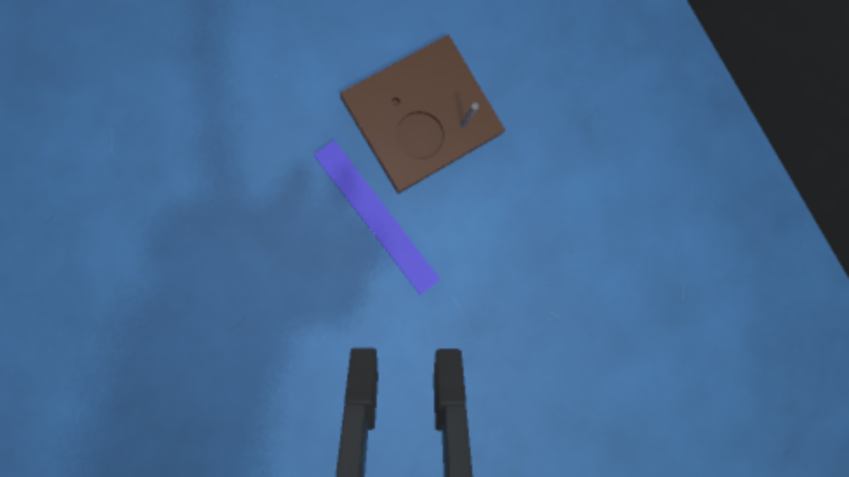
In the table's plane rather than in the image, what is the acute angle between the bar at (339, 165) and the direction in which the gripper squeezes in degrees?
52 degrees
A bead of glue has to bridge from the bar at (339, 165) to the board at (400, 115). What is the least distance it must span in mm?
13 millimetres
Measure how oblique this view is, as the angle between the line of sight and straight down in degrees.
9 degrees
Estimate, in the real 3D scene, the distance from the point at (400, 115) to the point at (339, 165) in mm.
54 millimetres
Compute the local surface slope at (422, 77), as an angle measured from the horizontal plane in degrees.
0 degrees
